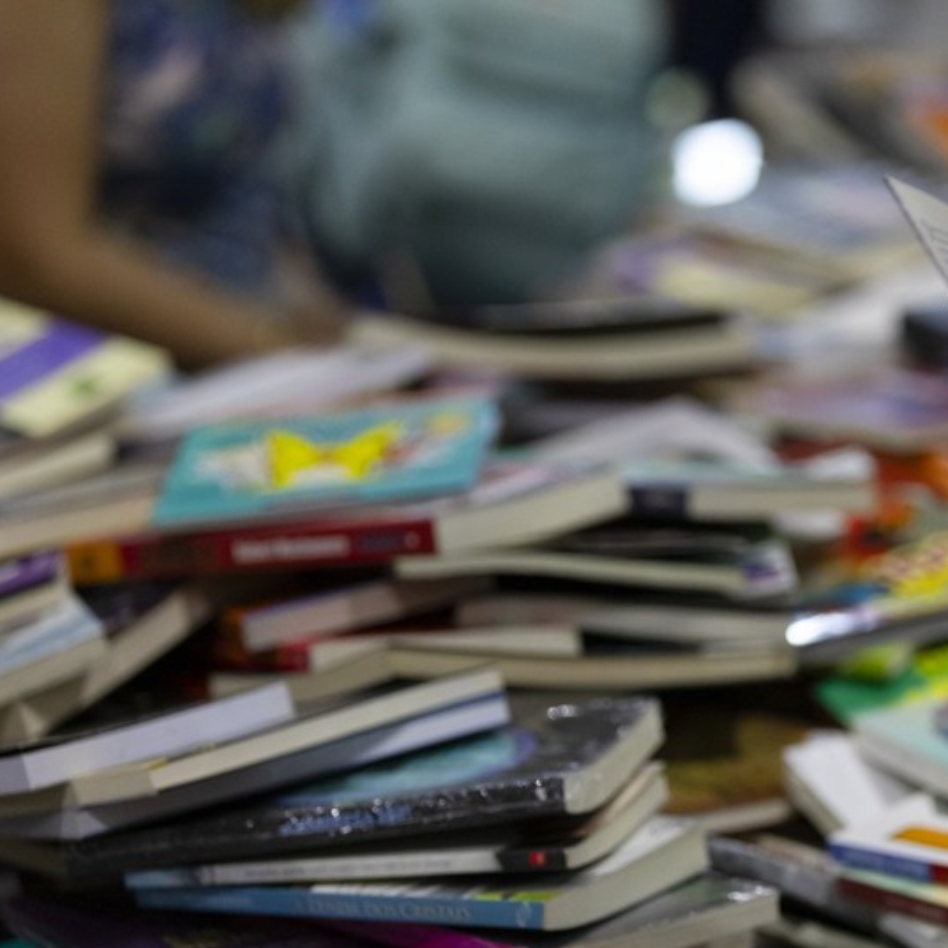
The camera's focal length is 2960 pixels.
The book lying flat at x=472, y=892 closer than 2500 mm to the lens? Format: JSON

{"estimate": true}

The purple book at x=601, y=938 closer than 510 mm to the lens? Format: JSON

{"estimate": false}

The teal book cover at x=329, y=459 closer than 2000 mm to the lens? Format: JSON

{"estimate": true}

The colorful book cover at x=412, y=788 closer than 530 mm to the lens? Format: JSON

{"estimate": false}

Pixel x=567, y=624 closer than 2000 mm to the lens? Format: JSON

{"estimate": true}

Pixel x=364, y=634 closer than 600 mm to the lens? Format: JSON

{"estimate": false}

